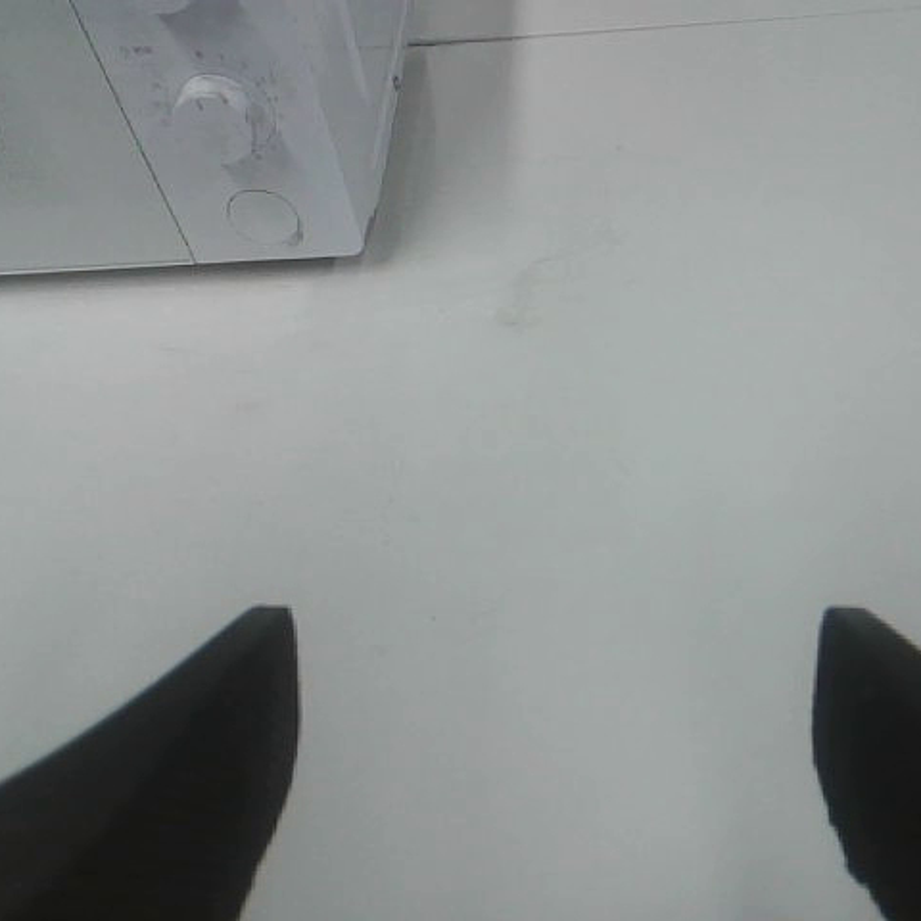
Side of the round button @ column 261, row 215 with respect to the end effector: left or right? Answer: It's left for the round button @ column 261, row 215.
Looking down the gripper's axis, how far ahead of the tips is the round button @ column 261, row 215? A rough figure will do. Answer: 16 in from the fingertips.
